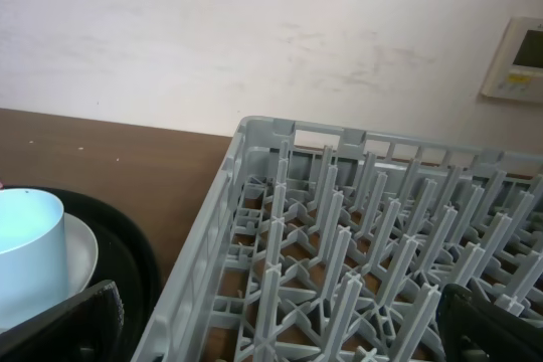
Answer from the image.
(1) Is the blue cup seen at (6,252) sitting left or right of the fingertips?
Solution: left
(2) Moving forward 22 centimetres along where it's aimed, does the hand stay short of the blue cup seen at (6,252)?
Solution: no
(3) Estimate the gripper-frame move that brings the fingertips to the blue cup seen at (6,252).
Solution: 17.0 centimetres left; 5.6 centimetres down; 9.4 centimetres forward
